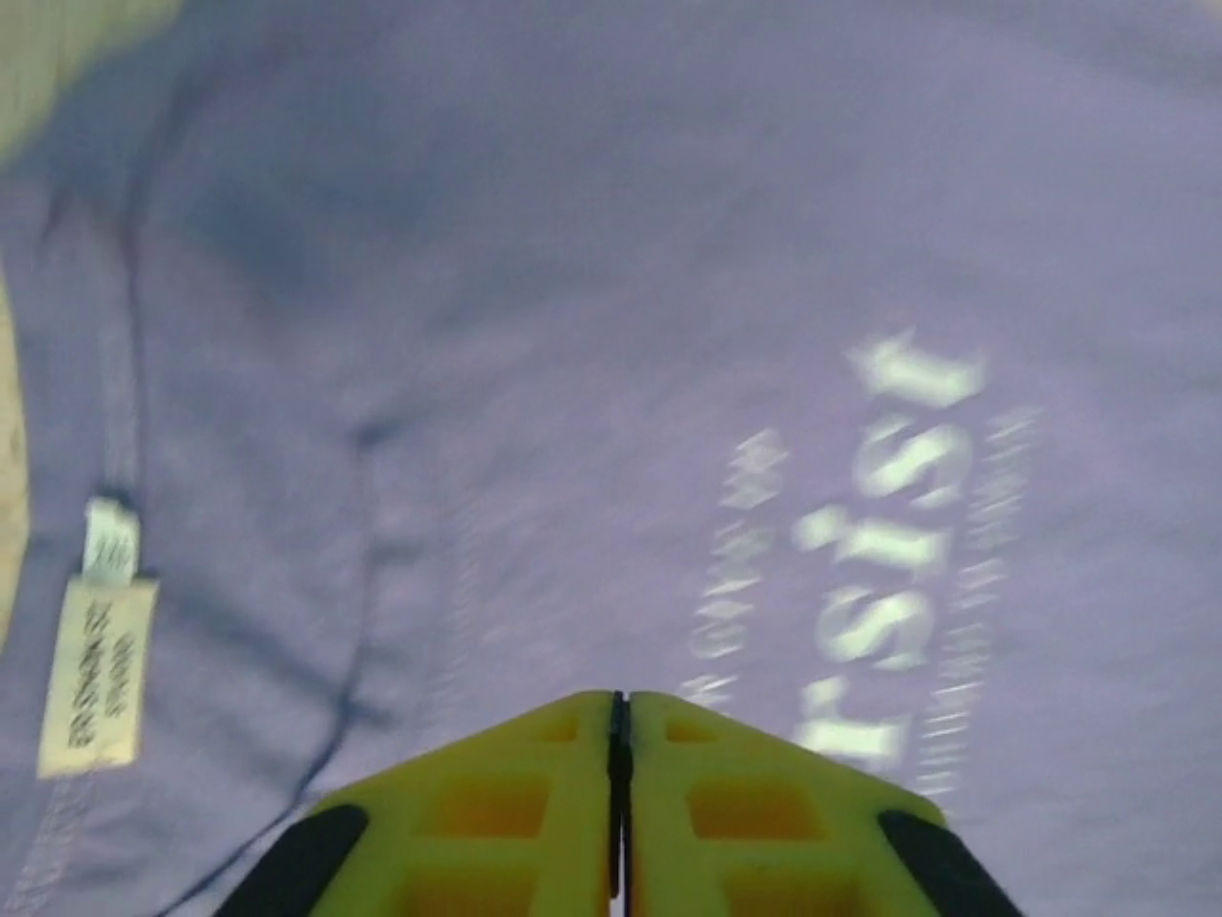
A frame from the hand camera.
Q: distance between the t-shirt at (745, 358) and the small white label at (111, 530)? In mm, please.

157

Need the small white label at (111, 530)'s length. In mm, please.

18

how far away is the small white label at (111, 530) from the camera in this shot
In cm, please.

15.9

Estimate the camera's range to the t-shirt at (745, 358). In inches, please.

8.0

